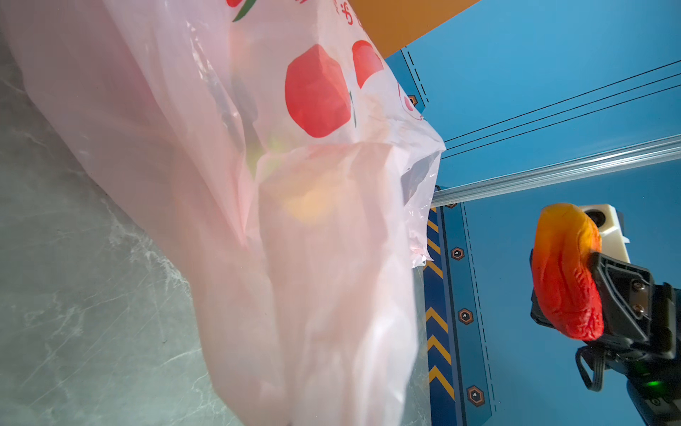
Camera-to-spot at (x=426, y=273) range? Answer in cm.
roughly 89.4 cm
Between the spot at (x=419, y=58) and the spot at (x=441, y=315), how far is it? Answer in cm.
roughly 73.1 cm
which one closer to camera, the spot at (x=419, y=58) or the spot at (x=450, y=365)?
the spot at (x=419, y=58)
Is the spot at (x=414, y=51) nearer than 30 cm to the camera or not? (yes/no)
no
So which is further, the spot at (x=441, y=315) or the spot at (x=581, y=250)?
the spot at (x=441, y=315)
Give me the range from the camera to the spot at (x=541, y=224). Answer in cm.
roughly 24.7 cm
